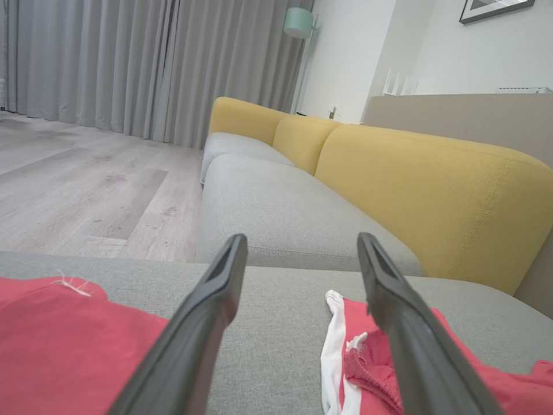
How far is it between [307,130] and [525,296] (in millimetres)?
1472

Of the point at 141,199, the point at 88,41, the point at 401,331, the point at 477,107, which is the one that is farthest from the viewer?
the point at 88,41

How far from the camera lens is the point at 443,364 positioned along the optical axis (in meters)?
0.06

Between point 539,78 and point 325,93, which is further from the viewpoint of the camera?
point 325,93

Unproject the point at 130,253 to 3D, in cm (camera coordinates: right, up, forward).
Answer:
(-52.8, -16.8, 105.6)

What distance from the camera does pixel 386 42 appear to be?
175.4cm

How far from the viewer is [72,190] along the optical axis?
149.2 centimetres

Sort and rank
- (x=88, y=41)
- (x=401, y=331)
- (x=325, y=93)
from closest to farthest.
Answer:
1. (x=401, y=331)
2. (x=325, y=93)
3. (x=88, y=41)

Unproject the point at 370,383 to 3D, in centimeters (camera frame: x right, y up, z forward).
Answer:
(7.5, -14.2, 21.4)

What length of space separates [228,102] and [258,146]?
0.82 m

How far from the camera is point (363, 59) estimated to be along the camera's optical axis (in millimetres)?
1979

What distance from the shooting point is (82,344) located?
139 mm

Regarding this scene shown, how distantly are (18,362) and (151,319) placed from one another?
7.0 centimetres

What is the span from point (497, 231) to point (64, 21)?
391.6cm

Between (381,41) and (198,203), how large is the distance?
153.0 centimetres

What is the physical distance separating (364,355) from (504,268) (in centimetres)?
73.7

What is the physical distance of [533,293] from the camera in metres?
0.74

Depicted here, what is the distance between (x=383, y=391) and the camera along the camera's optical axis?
20.6cm

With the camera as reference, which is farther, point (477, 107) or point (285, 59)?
point (285, 59)

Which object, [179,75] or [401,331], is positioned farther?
[179,75]

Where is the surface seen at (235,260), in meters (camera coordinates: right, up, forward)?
(-0.013, -0.017, 0.093)

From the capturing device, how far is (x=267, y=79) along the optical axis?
345.5 cm

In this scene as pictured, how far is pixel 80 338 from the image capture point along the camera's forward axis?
14.0 centimetres
